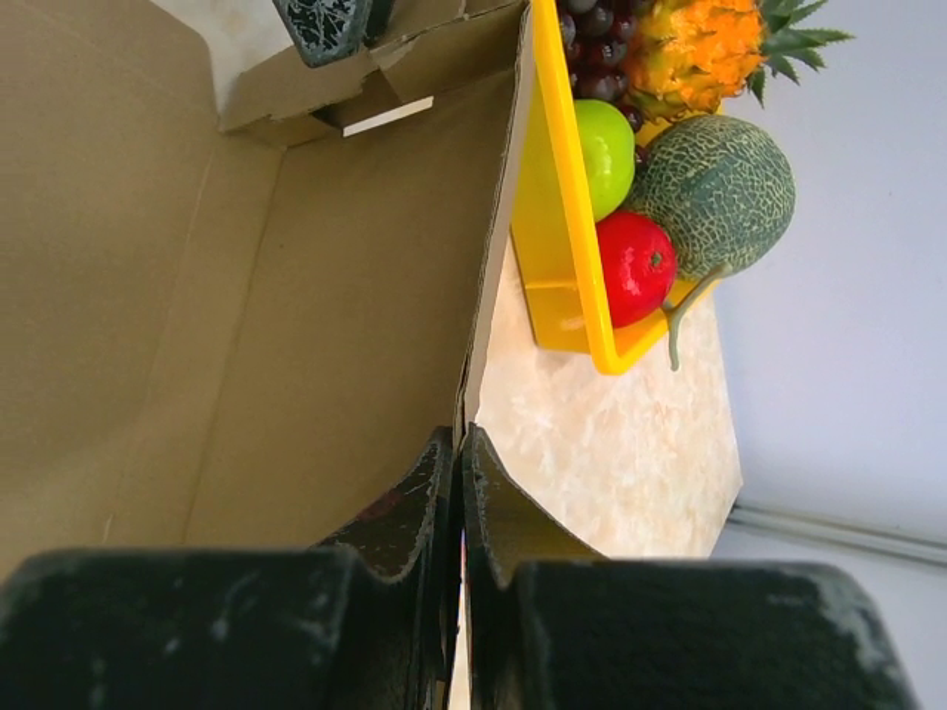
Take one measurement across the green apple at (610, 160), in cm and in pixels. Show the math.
Physical size ≈ 6.1 cm
Edge pixels: (600, 100), (618, 205)
Size in the image = √((618 − 600)² + (205 − 100)²) = 107 px
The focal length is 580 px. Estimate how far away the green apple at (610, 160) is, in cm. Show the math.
Depth = focal length × physical size / size in the image = 580 × 6.1 / 107 = 33.1 cm
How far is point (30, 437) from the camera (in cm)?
18.2
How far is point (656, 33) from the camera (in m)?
0.36
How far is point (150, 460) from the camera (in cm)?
21.0
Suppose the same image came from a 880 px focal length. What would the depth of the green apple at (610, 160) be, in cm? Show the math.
Depth = focal length × physical size / size in the image = 880 × 6.1 / 107 = 50.2 cm
